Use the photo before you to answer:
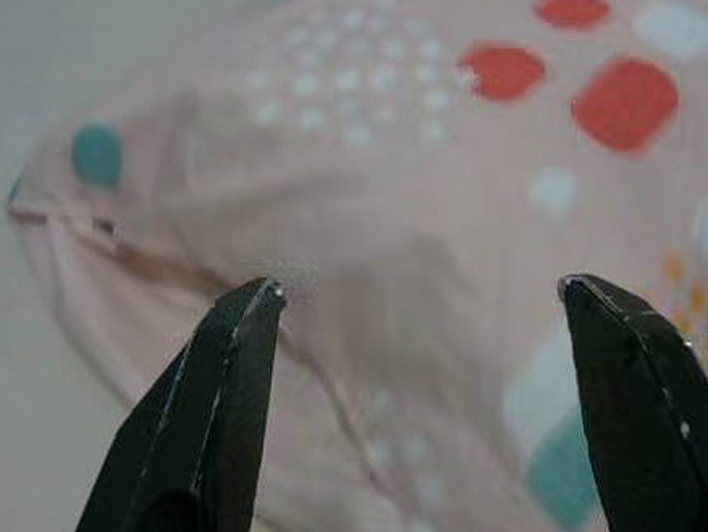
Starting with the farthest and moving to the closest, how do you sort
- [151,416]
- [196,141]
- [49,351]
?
[49,351] > [196,141] > [151,416]

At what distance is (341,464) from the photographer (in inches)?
13.37

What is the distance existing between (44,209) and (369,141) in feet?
0.765

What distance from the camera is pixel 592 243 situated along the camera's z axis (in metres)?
0.305

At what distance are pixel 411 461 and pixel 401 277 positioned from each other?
0.285 ft

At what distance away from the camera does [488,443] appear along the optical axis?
292 mm

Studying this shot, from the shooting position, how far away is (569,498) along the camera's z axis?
288mm

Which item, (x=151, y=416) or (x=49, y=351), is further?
(x=49, y=351)

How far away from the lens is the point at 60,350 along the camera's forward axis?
1.386 feet

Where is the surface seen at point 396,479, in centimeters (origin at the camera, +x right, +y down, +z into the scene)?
(2.1, 10.1, 31.7)

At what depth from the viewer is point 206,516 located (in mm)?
73

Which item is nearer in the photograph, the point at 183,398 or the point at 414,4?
the point at 183,398

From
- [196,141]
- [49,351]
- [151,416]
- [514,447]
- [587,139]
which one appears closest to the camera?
[151,416]

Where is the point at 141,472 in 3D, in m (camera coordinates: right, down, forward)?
(-0.022, 0.022, 0.071)

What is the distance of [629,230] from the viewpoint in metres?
0.311

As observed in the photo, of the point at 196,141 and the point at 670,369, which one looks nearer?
the point at 670,369

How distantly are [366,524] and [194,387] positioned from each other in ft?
0.880

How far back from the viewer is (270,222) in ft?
1.138

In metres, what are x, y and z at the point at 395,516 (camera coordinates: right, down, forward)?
(0.020, 0.118, 0.316)

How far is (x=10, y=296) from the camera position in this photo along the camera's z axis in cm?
44.7

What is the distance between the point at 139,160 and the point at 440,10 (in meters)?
0.204

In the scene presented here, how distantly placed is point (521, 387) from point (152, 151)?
25.2 cm

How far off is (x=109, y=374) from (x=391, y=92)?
0.236m
